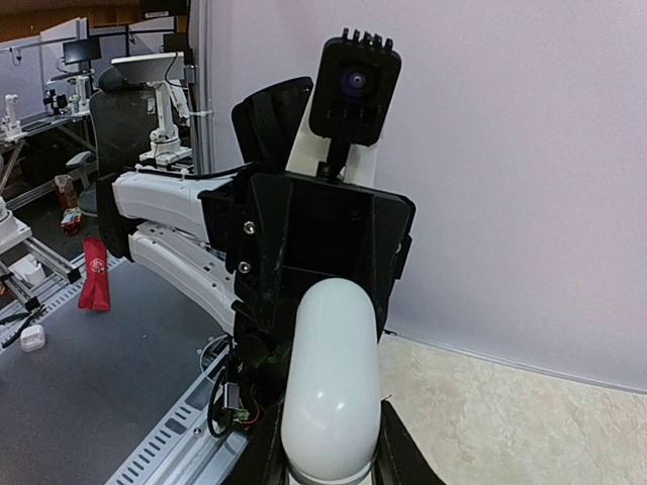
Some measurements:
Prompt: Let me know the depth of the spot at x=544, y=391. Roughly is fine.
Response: 17 inches

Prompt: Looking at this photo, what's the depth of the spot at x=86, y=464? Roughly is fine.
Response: 11 inches

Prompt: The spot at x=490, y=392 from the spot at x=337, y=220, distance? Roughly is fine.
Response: 17 inches

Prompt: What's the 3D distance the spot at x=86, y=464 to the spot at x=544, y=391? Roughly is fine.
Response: 25 inches

